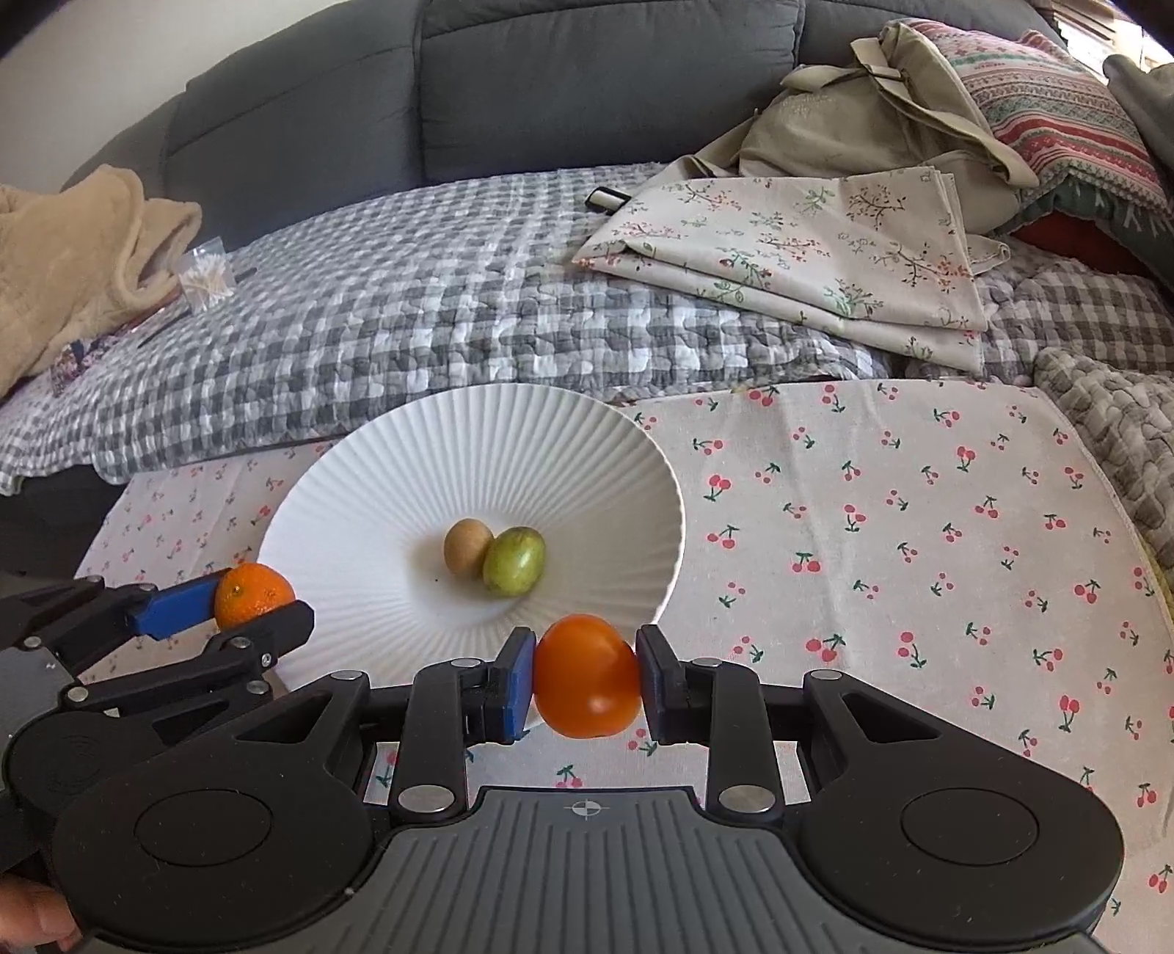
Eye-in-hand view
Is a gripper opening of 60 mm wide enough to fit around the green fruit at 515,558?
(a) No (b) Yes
(b)
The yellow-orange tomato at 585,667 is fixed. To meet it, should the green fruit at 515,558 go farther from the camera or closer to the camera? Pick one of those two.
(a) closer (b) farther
(a)
